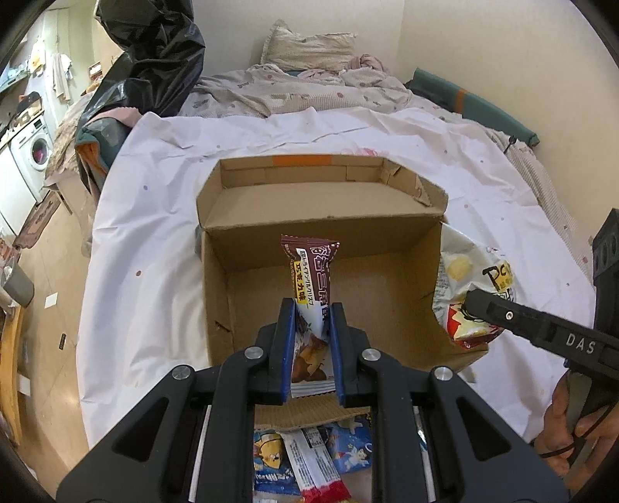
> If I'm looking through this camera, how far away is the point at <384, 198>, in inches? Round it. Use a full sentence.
The camera sees the point at <384, 198> at a depth of 12 in.
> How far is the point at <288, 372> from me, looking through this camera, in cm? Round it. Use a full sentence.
The z-distance from the camera to the point at <288, 372> is 7 cm.
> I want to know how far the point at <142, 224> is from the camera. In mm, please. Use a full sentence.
In camera coordinates, the point at <142, 224> has a depth of 334 mm.
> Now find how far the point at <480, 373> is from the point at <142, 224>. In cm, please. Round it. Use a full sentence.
The 3D distance between the point at <142, 224> and the point at <480, 373> comes to 58 cm.
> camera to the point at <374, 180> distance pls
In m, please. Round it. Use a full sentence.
In camera coordinates, the point at <374, 180> has a depth of 0.42 m.
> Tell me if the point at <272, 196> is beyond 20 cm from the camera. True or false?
true
